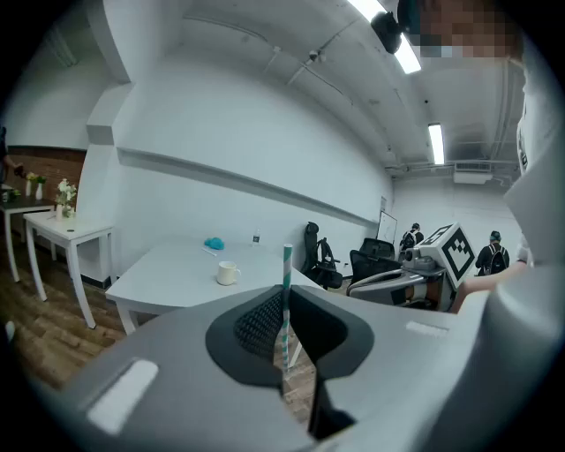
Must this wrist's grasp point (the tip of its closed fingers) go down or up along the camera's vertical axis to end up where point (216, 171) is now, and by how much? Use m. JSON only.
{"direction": "up", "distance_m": 0.626}

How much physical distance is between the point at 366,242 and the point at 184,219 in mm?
1867

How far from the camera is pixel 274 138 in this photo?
144.4cm

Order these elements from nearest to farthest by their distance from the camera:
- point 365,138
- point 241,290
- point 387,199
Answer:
point 241,290 → point 365,138 → point 387,199

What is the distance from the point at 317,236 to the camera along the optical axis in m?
2.140

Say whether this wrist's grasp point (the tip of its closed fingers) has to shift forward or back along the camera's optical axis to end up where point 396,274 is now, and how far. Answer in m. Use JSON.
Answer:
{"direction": "forward", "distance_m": 0.066}

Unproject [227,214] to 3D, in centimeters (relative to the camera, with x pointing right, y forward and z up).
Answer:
(-63.3, 141.3, 10.5)

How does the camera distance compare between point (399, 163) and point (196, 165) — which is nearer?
point (196, 165)

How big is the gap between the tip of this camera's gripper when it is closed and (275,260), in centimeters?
100.7

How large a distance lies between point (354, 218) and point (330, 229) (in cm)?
79.4

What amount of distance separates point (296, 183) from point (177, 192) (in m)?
1.361

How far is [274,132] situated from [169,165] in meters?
1.235

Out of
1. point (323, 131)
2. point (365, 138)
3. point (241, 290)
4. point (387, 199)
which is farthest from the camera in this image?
point (387, 199)

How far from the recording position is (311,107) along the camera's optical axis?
1.634 meters

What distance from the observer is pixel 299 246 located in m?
1.989

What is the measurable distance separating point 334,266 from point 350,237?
1.313 m

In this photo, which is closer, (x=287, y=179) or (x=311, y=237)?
(x=287, y=179)

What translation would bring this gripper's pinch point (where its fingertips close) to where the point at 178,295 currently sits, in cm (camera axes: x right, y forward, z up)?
(-40.6, 28.0, -21.5)

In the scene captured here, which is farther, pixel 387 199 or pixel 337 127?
pixel 387 199

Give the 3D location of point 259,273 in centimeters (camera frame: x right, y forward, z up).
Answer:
(-14.9, 78.5, -30.2)

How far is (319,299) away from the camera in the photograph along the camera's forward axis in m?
0.083

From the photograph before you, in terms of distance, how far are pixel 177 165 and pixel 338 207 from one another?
227.7 centimetres

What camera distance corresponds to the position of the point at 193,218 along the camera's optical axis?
1.236 metres

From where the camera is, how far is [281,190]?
5.614 ft

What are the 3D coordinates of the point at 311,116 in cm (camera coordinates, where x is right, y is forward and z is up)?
(40.4, 165.5, 162.8)

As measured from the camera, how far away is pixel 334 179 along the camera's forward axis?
200.9 centimetres

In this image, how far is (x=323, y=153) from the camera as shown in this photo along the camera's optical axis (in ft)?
6.054
